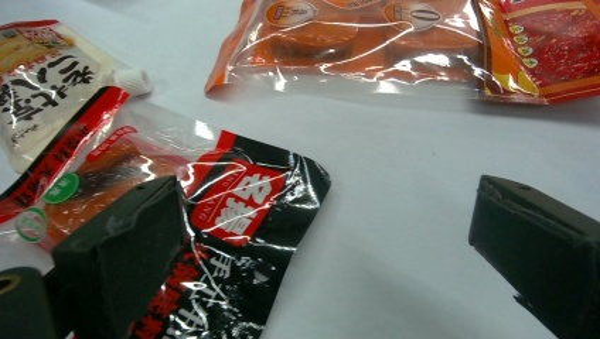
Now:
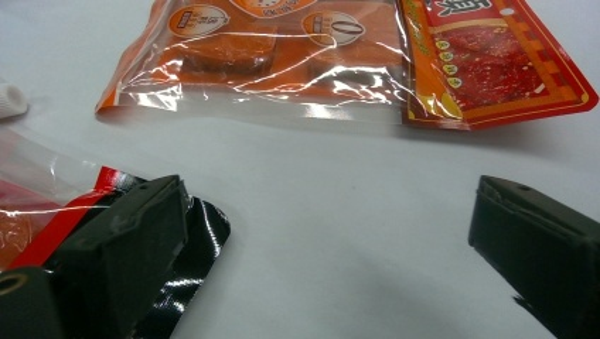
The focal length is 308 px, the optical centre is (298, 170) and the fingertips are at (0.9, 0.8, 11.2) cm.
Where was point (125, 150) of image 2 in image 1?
[231, 121]
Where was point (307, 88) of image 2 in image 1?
[388, 68]
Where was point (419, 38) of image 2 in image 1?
[494, 23]
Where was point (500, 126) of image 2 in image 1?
[577, 100]
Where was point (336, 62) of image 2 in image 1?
[415, 46]
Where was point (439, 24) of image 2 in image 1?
[512, 10]
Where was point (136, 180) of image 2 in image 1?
[249, 141]
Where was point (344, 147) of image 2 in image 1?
[424, 119]
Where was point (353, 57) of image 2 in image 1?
[431, 41]
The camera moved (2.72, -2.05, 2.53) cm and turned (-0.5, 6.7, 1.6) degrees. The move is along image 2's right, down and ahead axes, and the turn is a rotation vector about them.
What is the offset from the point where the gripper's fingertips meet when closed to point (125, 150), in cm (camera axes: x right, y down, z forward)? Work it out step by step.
Same point in image 1: (231, 121)
Lens distortion: small
With the camera's turn undone = (231, 121) rotated by (0.5, -6.7, -1.6) degrees = (191, 119)
Parallax in x = 191 - 125 = 66 px
Pixels from centre = 191 - 298 = -107 px
Depth = (focal length * move right - pixels from centre * move ahead) / parallax = (308 * 2.72 - (-107) * 2.53) / 66 = (837.76 - (-270.71)) / 66 = 1108.47 / 66 = 16.8 cm
Right of the camera = (x - centre x) * depth / focal length = (125 - 298) * 16.8 / 308 = -9.4 cm
Down from the camera = (y - centre y) * depth / focal length = (150 - 170) * 16.8 / 308 = -1.1 cm
From the fingertips = (right, down, depth) - fingertips = (-9.4, -1.1, 16.8) - (0.9, 0.8, 11.2) = (-10.3, -1.9, 5.6) cm
Would the fingertips close on that exact spot? no
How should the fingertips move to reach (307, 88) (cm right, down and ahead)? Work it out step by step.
Same point in image 1: (388, 68)
Lens distortion: small
With the camera's turn undone = (388, 68) rotated by (0.5, -6.7, -1.6) degrees = (347, 66)
Parallax in x = 347 - 307 = 40 px
Pixels from centre = 347 - 298 = 49 px
Depth = (focal length * move right - pixels from centre * move ahead) / parallax = (308 * 2.72 - 49 * 2.53) / 40 = (837.76 - 123.97) / 40 = 713.79 / 40 = 17.8 cm
Right of the camera = (x - centre x) * depth / focal length = (307 - 298) * 17.8 / 308 = 0.5 cm
Down from the camera = (y - centre y) * depth / focal length = (88 - 170) * 17.8 / 308 = -4.7 cm
From the fingertips = (right, down, depth) - fingertips = (0.5, -4.7, 17.8) - (0.9, 0.8, 11.2) = (-0.4, -5.5, 6.6) cm
Would the fingertips close on that exact spot? no
